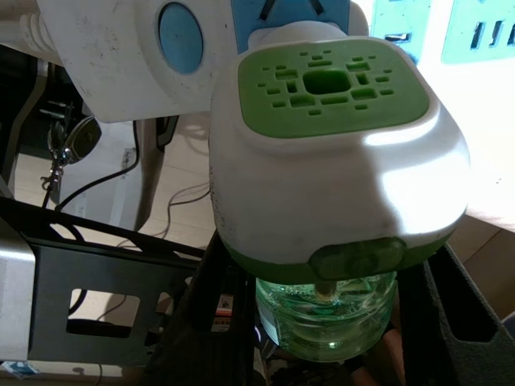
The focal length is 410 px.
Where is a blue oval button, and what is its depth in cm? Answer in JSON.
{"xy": [179, 37], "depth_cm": 12.0}
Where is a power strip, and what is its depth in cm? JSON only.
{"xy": [138, 69], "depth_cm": 12.5}
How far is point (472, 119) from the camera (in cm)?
19.5
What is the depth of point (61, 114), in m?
0.784
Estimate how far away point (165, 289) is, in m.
0.360
